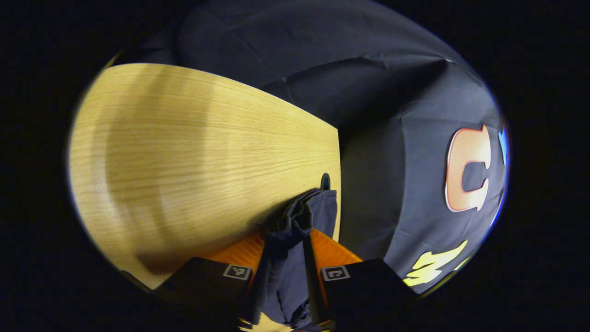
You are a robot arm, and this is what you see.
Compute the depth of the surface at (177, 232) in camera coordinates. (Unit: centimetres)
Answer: 6.7 centimetres
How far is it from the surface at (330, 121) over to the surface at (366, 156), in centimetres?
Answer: 15.6 centimetres
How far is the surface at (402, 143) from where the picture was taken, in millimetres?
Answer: 293 millimetres
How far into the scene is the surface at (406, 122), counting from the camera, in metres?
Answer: 0.279 metres
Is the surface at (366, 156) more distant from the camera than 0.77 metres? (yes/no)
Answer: no
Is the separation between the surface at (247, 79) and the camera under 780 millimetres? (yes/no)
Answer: yes
